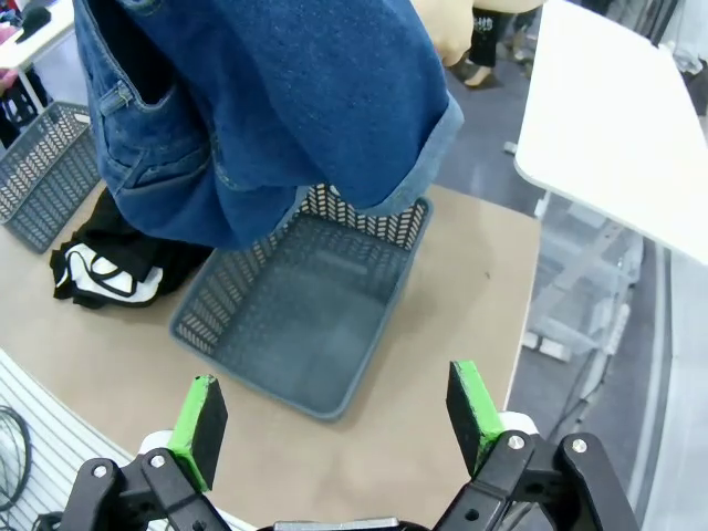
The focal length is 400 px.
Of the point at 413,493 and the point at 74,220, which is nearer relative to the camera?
the point at 413,493

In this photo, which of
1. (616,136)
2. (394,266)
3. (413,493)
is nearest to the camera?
(413,493)

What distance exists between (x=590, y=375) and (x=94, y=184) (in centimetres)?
172.3

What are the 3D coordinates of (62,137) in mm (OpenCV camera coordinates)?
(-695, -331, 743)

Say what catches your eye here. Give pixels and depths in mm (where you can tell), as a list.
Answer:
- white table [620, 123]: 818 mm
- shorts [278, 100]

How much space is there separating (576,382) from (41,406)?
67.90 inches

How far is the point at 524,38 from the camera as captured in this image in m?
2.417

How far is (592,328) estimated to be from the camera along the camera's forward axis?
1.422 metres

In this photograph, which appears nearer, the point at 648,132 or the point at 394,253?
the point at 394,253

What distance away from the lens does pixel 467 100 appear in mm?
2143

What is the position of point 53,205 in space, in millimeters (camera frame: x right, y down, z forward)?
(-572, -135, 609)

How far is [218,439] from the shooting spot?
0.121m

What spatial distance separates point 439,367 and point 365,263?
0.616ft

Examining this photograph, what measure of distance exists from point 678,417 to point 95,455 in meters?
1.851

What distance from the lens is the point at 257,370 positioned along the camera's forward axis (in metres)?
0.524

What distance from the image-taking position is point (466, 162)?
189.7cm

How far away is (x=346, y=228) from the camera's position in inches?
24.78

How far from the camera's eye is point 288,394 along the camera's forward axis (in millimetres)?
508
